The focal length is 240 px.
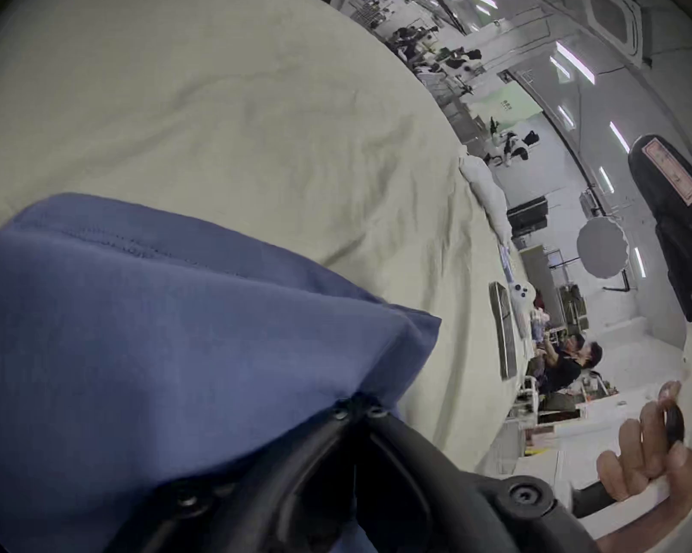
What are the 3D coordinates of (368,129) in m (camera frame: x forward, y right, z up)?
(0.222, 0.023, 0.151)

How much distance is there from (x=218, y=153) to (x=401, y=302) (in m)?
0.149

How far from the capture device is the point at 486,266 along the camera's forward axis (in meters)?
0.366

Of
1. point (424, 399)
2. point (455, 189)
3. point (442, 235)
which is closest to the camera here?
point (424, 399)

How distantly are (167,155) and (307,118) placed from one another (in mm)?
111

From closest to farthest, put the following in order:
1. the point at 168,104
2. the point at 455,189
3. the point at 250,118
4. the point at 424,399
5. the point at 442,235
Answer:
the point at 168,104
the point at 250,118
the point at 424,399
the point at 442,235
the point at 455,189

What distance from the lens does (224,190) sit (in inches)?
4.07

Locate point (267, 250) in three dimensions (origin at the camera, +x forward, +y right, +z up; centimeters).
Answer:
(10.9, -3.6, 1.2)

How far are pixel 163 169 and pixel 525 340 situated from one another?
0.650 m

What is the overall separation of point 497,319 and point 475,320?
0.113m

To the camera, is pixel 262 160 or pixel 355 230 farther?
pixel 355 230

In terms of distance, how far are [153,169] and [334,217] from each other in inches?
4.22

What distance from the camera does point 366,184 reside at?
0.612ft

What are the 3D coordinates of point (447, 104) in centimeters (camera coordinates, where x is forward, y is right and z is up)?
(456.0, 235.4, 408.7)

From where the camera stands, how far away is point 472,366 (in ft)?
0.736

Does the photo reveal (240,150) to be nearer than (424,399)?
Yes

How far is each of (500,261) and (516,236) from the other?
17.932 feet

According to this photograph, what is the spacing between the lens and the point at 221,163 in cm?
10.4

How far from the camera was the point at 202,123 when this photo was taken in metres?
0.100

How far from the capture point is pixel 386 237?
0.184 metres

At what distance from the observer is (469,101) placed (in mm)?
3895

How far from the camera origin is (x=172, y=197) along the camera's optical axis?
3.31 inches

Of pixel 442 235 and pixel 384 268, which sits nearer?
pixel 384 268
